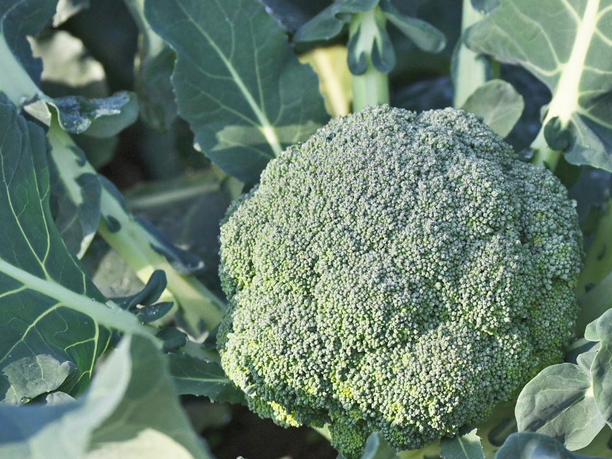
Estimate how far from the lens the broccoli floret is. ~42.9 cm
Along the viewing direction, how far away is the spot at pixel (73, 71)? ~61.0 cm
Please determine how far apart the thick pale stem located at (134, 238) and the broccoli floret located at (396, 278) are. ~13.3 cm
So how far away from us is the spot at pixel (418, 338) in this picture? ~43.2 cm
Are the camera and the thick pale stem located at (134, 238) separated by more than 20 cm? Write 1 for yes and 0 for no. 1
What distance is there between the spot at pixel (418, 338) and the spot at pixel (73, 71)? ~26.9 cm
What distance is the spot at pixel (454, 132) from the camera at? ~46.8 cm
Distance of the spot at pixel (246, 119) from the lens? ~50.4 cm
